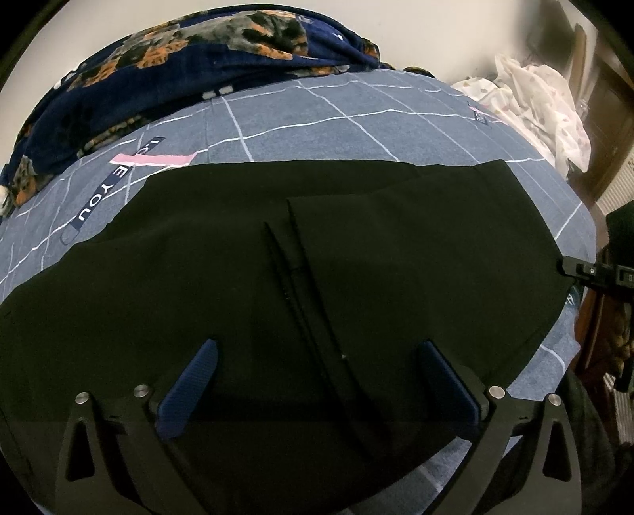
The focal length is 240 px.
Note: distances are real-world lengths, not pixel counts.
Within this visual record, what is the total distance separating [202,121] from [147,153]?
3.05 inches

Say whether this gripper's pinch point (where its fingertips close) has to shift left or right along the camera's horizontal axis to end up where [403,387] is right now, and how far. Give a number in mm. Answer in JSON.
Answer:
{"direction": "right", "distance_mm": 39}

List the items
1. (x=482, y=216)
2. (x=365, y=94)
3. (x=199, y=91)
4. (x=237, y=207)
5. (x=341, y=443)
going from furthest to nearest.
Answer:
(x=365, y=94) → (x=199, y=91) → (x=482, y=216) → (x=237, y=207) → (x=341, y=443)

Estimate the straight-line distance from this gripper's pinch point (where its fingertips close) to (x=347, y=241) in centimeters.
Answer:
5.2

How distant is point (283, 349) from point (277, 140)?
0.636 ft

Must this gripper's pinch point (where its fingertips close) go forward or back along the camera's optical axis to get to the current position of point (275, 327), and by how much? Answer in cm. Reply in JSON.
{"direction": "back", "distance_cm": 2.3}

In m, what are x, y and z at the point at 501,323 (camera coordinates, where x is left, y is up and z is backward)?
(-0.114, -0.034, -0.118)

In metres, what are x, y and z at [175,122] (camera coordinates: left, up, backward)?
(0.186, 0.190, -0.236)

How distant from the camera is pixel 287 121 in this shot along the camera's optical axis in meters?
0.232

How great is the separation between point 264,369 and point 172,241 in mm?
84

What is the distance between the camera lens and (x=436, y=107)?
1.034 ft

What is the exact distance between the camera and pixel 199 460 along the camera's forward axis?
0.243 ft

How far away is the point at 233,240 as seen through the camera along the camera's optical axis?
124 millimetres

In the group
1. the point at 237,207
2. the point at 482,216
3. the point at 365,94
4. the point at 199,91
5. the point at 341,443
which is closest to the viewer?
the point at 341,443

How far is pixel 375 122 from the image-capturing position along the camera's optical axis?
9.68 inches

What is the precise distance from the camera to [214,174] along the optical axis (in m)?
0.153

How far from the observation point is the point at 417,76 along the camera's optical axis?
44.7 cm

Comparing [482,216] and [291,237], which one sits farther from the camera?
[482,216]

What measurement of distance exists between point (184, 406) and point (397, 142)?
0.910 feet

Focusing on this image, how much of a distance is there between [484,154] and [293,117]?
0.834 feet

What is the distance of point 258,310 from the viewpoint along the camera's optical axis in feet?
0.359

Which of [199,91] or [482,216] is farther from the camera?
[199,91]

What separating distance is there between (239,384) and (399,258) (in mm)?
104

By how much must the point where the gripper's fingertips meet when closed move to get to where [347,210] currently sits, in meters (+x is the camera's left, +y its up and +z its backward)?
(-0.018, 0.070, -0.015)

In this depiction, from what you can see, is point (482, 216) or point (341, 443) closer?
point (341, 443)

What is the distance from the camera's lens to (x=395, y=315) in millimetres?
114

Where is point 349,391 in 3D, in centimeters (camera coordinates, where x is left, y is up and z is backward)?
(-1.4, -5.4, -9.6)
